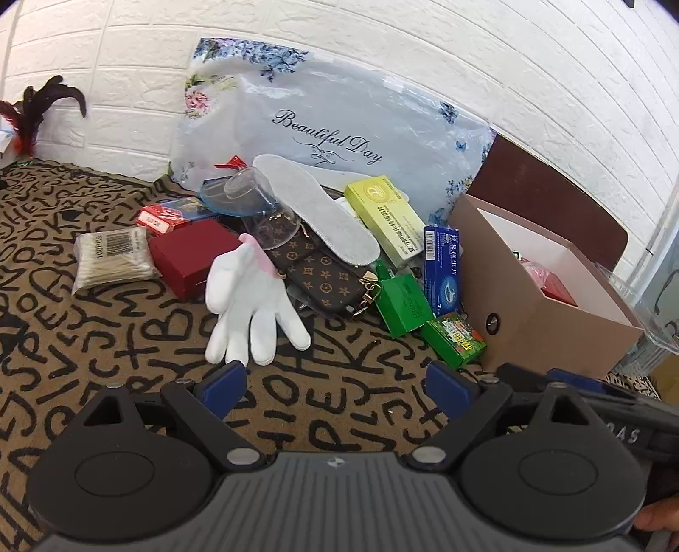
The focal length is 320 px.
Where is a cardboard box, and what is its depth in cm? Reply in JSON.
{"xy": [531, 306], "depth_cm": 27.5}
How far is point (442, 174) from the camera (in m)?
0.46
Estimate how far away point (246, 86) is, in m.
0.38
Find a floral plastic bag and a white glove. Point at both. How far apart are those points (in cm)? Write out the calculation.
Floral plastic bag: at (331, 123), depth ≈ 41.6 cm
White glove: at (251, 306), depth ≈ 27.5 cm
Gap across the image ≈ 26.4 cm
Depth gap = 41.6 − 27.5 = 14.1 cm
Straight-line distance = √(gap across the image² + depth gap²) = √(26.4² + 14.1²) = 29.9 cm
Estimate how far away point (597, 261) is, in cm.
54.3
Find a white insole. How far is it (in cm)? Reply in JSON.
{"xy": [314, 212], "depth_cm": 35.3}
